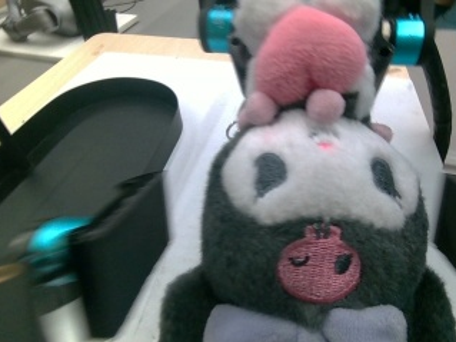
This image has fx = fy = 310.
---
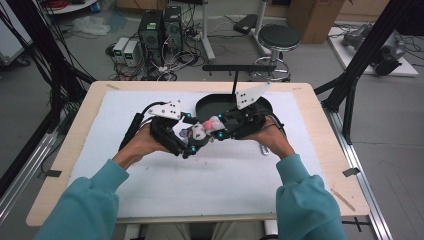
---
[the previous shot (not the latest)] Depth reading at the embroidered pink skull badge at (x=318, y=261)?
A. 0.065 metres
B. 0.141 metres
A.
